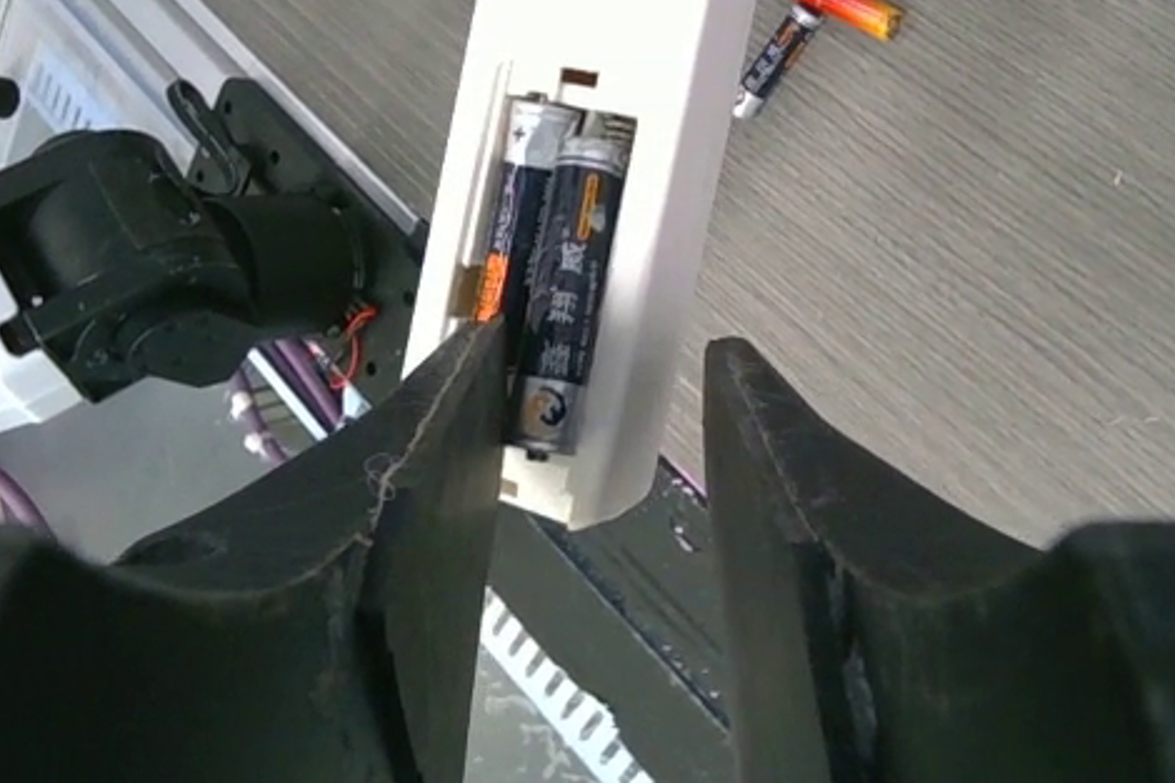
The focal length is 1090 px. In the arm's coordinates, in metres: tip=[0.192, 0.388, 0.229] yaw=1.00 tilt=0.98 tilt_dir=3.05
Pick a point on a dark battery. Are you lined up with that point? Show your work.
Dark battery: at (568, 276)
Going straight down, the gripper lands at: (601, 353)
Error right in the image ≈ -0.002 m
Error up in the image ≈ 0.011 m
Image right, in the arm's axes = (cos(yaw), sin(yaw)) = (cos(1.00), sin(1.00)) = (0.540, 0.841)
Image up, in the arm's axes = (-sin(yaw), cos(yaw)) = (-0.841, 0.540)
Move = error right × image right + error up × image up = -0.002 × (0.540, 0.841) + 0.011 × (-0.841, 0.540) = (-0.010, 0.004) m
Target = tip + move = (0.192, 0.388) + (-0.010, 0.004) = (0.182, 0.392) m
Length of the move = √((-0.010)² + 0.004²) = 0.011 m
Lined up (within 0.02 m)? 0.011 < 0.02, so yes
